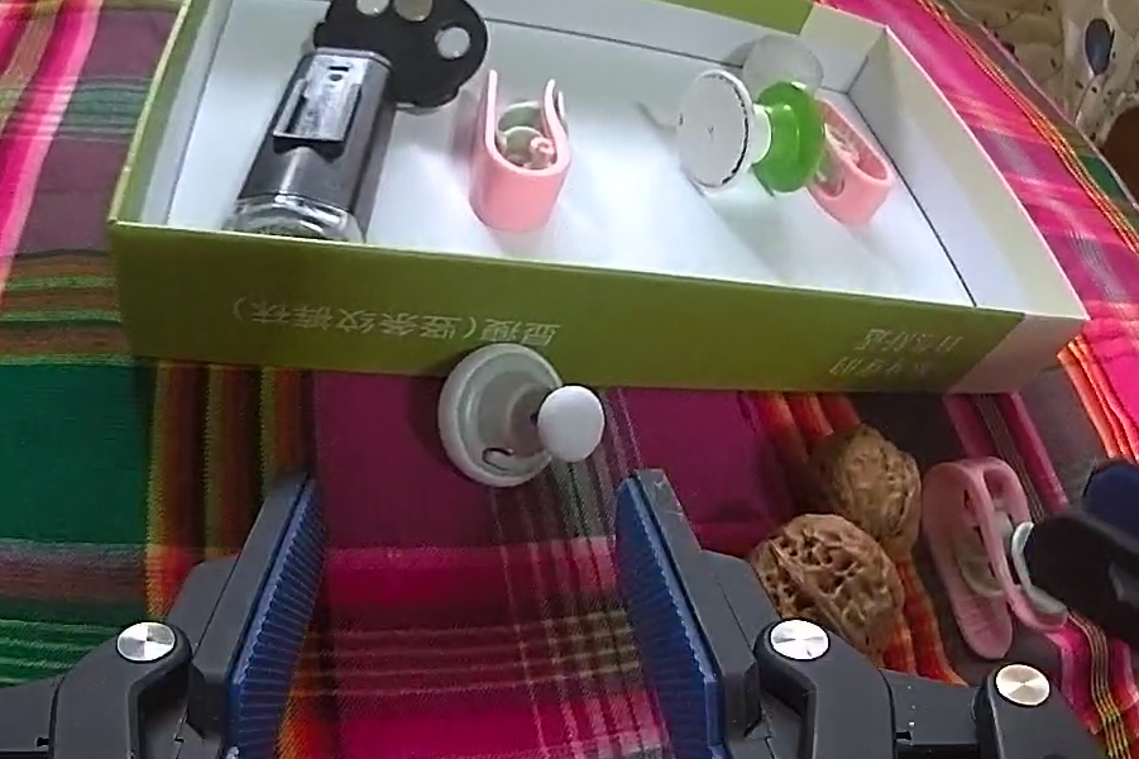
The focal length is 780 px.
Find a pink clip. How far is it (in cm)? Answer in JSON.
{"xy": [507, 194], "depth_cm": 17.9}
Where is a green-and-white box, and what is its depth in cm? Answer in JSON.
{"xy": [647, 280], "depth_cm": 13.5}
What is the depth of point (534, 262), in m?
0.130
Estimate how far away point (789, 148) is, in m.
0.206
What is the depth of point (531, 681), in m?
0.120
